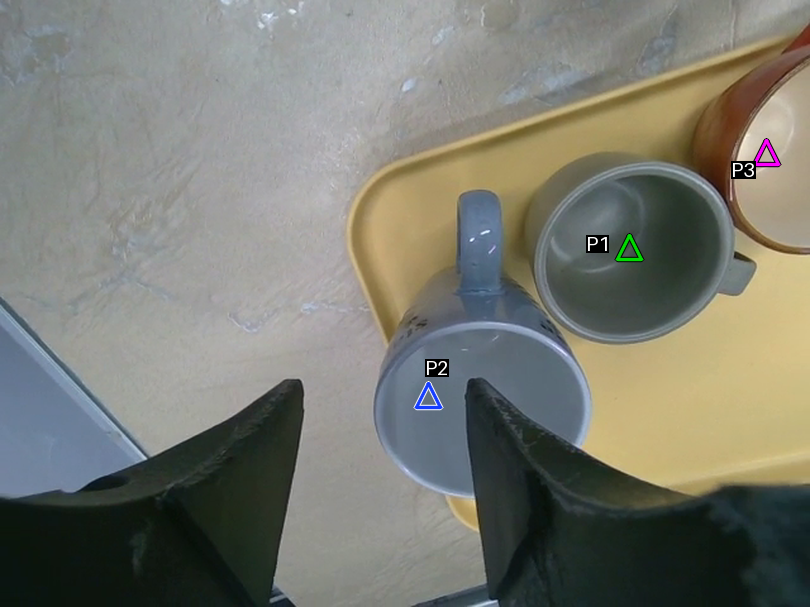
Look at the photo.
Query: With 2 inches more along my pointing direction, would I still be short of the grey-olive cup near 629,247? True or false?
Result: true
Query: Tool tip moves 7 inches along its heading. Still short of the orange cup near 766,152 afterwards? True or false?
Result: false
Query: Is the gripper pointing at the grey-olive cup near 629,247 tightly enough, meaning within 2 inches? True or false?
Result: false
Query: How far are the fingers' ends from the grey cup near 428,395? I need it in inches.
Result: around 0.8 inches
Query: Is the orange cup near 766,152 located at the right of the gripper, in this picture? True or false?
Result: true
